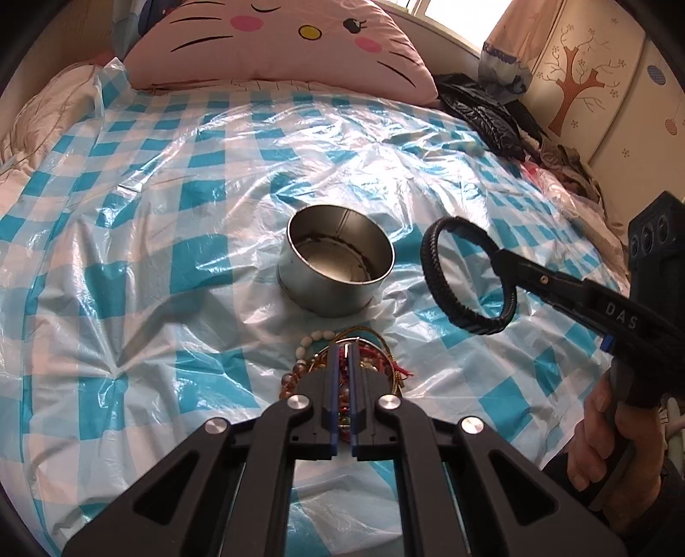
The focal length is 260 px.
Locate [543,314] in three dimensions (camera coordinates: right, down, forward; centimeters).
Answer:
(28.4, 3.8, 29.3)

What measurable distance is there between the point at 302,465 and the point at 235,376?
0.263ft

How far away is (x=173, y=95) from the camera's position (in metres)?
0.46

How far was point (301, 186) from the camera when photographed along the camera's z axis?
317mm

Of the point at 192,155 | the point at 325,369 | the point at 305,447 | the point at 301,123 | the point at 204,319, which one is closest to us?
the point at 305,447

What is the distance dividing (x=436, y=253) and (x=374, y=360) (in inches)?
3.85

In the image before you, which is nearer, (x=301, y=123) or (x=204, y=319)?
(x=204, y=319)

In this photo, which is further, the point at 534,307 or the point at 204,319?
the point at 534,307

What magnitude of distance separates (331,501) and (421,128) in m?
0.80

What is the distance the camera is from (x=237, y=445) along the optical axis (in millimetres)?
65

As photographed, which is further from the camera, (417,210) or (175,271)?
(417,210)

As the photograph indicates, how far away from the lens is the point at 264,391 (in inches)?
6.71

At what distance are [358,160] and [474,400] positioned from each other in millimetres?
379

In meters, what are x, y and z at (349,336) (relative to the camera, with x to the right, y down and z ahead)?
(0.005, 0.041, 0.218)

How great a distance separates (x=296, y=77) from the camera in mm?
609

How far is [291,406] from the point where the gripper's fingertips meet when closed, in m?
0.06

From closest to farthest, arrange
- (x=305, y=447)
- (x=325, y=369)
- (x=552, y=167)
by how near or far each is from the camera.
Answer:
(x=305, y=447) → (x=325, y=369) → (x=552, y=167)

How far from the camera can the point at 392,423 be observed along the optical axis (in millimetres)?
71

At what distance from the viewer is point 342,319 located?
0.764ft

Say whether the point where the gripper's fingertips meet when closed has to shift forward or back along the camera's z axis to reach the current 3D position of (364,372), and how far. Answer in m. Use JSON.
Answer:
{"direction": "back", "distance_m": 0.033}

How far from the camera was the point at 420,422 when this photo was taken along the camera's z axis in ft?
0.22

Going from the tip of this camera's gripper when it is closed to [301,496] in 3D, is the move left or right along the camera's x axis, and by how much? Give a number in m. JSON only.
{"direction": "left", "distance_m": 0.023}

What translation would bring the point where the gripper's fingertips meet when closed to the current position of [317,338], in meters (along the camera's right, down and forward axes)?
(-0.020, 0.006, 0.078)

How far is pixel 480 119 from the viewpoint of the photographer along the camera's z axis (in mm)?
742

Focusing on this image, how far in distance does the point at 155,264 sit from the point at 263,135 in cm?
33.8

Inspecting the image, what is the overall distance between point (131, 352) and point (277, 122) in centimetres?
50.0

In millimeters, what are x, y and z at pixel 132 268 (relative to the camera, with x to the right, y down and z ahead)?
(-196, -17, 187)
